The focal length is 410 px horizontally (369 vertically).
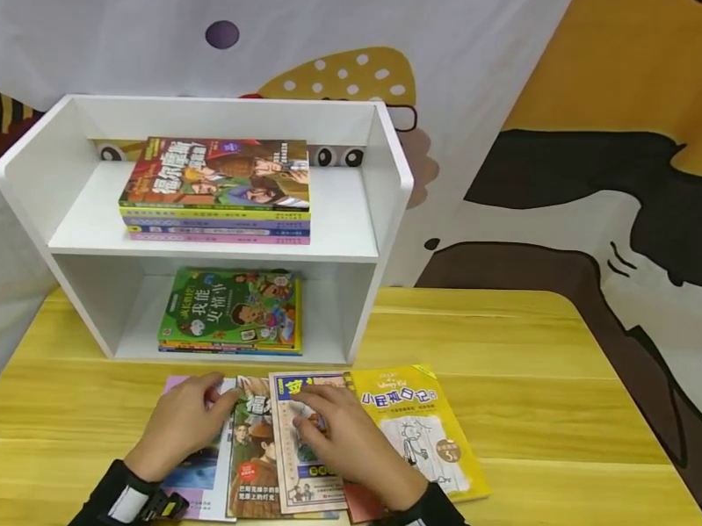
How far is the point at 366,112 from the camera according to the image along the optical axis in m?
0.539

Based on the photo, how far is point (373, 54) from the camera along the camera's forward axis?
19.28 inches

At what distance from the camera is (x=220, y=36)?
0.448 m

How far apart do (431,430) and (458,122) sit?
46.7 cm

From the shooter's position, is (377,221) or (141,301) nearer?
(377,221)

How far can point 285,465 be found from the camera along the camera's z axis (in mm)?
542

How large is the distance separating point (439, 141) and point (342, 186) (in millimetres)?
141

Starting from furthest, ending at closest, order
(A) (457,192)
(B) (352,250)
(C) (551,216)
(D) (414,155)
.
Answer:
(C) (551,216), (A) (457,192), (D) (414,155), (B) (352,250)

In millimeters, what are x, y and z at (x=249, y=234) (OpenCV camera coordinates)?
(-113, -35, 454)

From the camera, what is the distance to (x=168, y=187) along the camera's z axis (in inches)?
16.63

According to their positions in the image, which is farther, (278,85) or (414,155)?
(414,155)

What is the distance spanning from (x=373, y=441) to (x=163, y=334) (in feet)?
1.175

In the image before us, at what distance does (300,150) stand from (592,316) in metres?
0.644

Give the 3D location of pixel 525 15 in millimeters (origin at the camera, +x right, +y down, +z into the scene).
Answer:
(176, -282, 465)

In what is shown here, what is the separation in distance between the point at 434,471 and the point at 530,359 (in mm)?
293

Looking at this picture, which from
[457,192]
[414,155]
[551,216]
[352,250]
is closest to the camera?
[352,250]

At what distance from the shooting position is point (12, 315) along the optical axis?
2.004 ft

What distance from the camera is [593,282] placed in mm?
811

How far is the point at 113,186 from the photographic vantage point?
0.503 meters

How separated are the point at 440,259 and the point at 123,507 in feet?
2.035

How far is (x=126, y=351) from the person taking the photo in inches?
24.50

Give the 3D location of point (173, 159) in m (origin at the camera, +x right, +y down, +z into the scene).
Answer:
(-0.209, -0.137, 0.461)

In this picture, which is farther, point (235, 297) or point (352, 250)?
point (235, 297)
